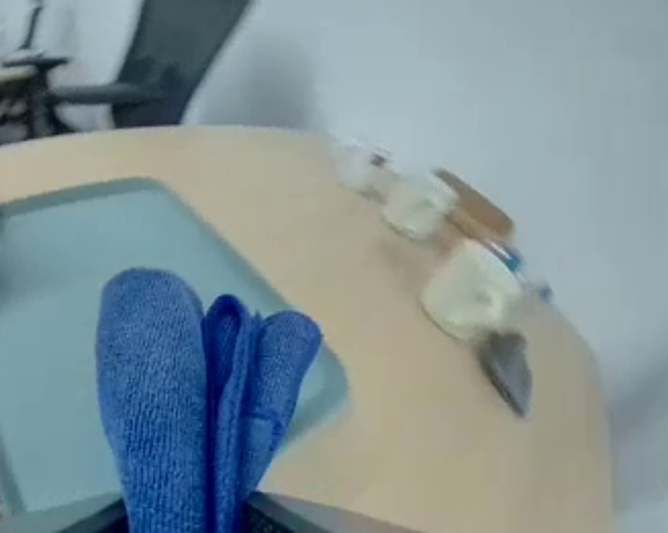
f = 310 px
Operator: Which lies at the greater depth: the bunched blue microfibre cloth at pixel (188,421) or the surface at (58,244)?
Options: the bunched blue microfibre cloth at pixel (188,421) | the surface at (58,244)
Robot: the surface at (58,244)
